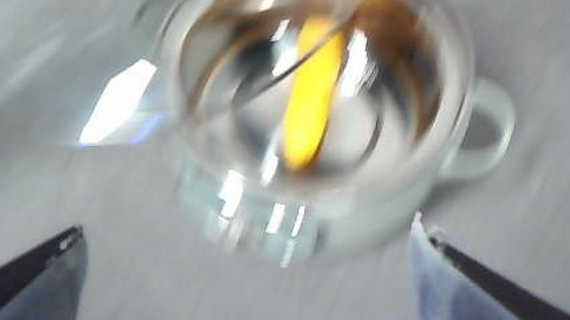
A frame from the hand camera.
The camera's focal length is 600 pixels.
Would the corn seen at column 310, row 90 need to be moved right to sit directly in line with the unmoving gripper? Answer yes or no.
No.
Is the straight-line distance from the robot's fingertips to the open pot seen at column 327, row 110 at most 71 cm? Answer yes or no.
Yes.
